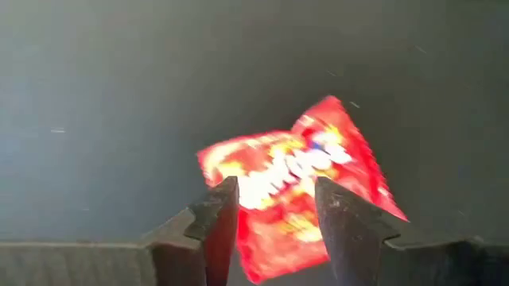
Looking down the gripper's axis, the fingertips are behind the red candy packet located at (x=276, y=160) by 0.015 metres.
